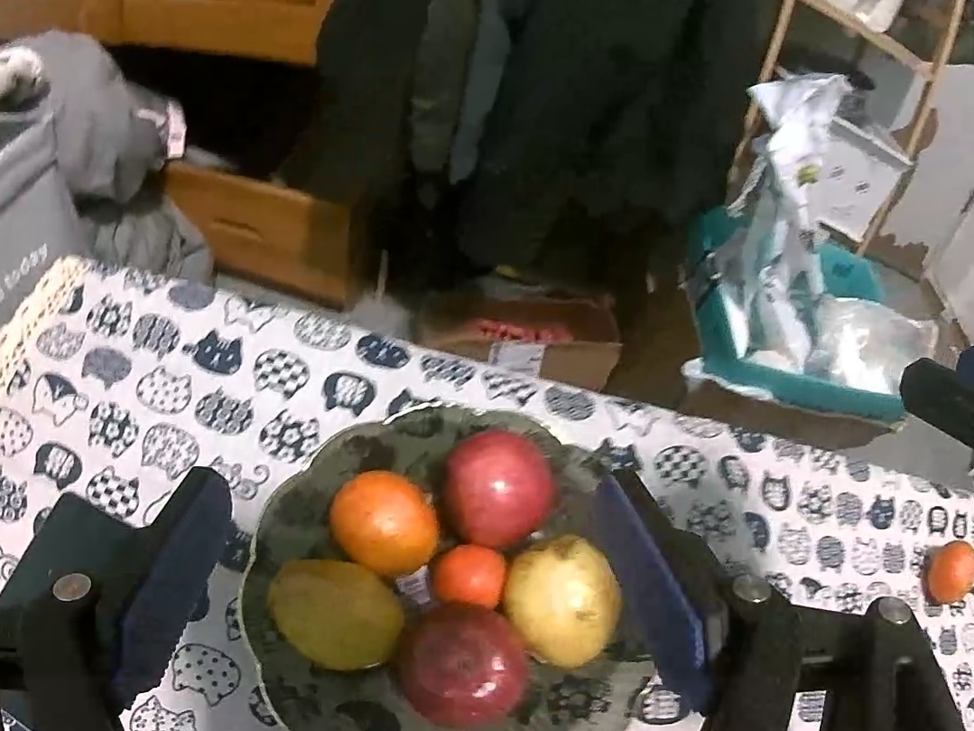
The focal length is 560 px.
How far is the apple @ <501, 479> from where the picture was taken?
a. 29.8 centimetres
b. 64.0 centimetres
a

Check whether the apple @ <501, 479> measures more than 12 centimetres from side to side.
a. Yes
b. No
b

